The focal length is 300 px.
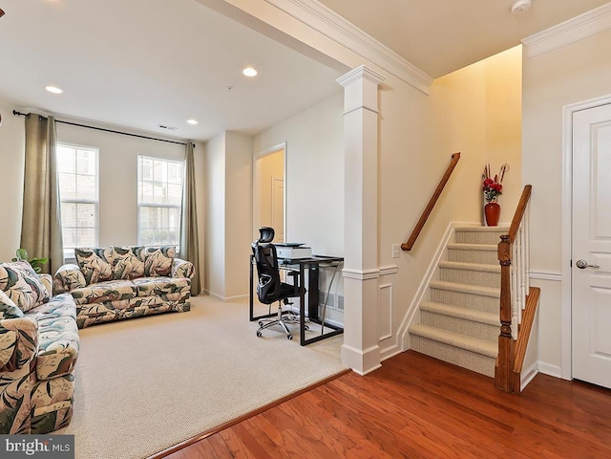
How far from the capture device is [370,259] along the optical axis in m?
2.52

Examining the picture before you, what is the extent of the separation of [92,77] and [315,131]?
2.57 m

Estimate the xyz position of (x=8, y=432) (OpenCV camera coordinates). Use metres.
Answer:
(-1.58, 1.08, 1.57)

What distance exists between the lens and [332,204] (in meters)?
3.72

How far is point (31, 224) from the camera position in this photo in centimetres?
395

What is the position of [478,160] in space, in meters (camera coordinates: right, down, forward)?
(2.21, -0.88, 3.77)

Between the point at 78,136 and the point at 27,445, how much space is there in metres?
4.29

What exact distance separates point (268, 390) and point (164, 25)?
2.93 meters

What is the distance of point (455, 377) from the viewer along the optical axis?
2.36 m

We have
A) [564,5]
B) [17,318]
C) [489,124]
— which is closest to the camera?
[17,318]

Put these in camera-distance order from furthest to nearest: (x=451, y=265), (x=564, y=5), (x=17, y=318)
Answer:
(x=451, y=265)
(x=564, y=5)
(x=17, y=318)

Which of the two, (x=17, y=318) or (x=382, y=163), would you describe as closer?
(x=17, y=318)

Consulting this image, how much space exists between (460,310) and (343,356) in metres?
1.20

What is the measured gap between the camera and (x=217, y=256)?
5133 millimetres

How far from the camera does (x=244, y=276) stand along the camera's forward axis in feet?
16.8

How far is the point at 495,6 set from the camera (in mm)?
2074

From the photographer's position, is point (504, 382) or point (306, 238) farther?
point (306, 238)

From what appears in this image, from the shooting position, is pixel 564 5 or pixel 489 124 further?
pixel 489 124

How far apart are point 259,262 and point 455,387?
82.7 inches

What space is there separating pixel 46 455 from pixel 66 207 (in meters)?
3.94

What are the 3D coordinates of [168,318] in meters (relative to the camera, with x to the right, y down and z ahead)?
(-1.83, 1.19, 3.96)

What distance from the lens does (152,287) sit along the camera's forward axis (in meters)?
4.08

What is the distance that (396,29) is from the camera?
91.4 inches
